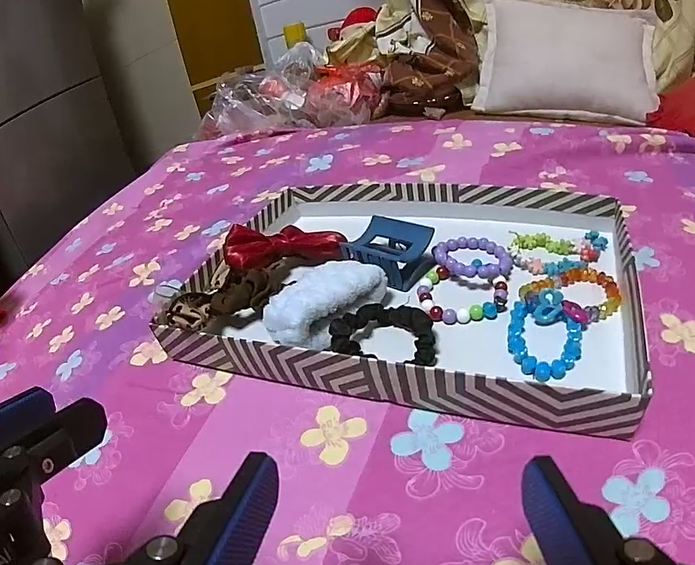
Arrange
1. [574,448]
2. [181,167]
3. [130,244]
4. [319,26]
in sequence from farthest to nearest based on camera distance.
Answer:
[319,26] > [181,167] > [130,244] > [574,448]

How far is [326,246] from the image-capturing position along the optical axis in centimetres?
37.5

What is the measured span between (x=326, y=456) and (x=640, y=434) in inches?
6.87

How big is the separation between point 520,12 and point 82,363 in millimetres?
1095

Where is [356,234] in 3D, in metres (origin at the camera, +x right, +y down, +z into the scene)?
(0.008, -0.046, 0.421)

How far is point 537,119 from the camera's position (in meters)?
0.810

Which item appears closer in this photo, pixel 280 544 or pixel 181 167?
pixel 280 544

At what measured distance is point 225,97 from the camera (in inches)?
35.91

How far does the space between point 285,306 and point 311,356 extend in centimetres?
5.3

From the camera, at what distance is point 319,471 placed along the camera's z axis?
21.8cm

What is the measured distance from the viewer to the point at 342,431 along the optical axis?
9.32 inches

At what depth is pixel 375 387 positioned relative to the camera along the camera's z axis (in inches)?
9.39

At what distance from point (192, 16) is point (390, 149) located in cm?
115.1

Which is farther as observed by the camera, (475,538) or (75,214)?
(75,214)

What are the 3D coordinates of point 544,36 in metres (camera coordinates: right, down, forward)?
(0.420, -0.579, 0.806)

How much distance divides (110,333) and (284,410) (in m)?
0.242

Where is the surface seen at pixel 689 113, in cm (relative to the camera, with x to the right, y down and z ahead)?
(59.9, -34.1, 57.0)

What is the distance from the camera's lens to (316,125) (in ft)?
3.111

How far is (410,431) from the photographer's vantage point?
0.743 ft

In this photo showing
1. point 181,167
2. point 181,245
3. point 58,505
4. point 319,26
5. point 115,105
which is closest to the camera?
point 58,505

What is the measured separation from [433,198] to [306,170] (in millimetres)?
280

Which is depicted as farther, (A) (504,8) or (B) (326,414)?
(A) (504,8)

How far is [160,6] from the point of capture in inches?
51.90
